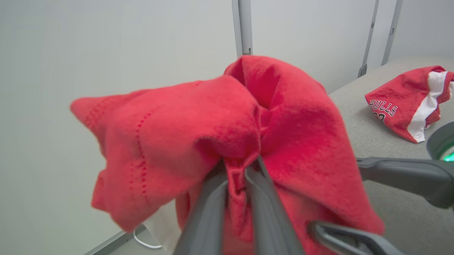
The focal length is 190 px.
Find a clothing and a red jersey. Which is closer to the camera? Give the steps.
Clothing: pixel (179, 137), depth ≈ 6.9 cm
Red jersey: pixel (411, 97), depth ≈ 39.0 cm
Compare the depths: 6.9 < 39.0
Answer: clothing
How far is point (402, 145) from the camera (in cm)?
37.4
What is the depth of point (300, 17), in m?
0.782
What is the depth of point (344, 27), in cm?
103.8
